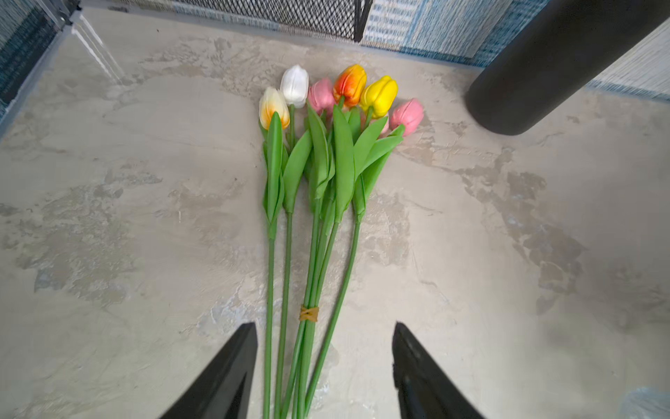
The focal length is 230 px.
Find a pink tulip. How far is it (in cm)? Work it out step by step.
Pixel: (319, 96)
Edges: (318, 81), (323, 110)
Span in pixels = sqrt((323 - 318)^2 + (110 - 81)^2) = 29 px
Actual span ≈ 3.5 cm
Depth = focal length * actual span / span in pixels = 230 * 3.5 / 29 = 27.8 cm
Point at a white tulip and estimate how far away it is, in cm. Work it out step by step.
Pixel: (294, 88)
Edges: (290, 104), (299, 66)
Span in pixels = sqrt((299 - 290)^2 + (104 - 66)^2) = 39 px
Actual span ≈ 4.5 cm
Depth = focal length * actual span / span in pixels = 230 * 4.5 / 39 = 26.5 cm
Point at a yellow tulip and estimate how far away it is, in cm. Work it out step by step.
Pixel: (378, 96)
Edges: (371, 107), (391, 78)
Span in pixels = sqrt((391 - 371)^2 + (107 - 78)^2) = 35 px
Actual span ≈ 3.9 cm
Depth = focal length * actual span / span in pixels = 230 * 3.9 / 35 = 25.6 cm
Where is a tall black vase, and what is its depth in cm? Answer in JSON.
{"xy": [580, 34], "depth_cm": 22.8}
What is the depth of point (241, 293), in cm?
21.6
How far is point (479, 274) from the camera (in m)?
0.257
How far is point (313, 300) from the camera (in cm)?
19.5
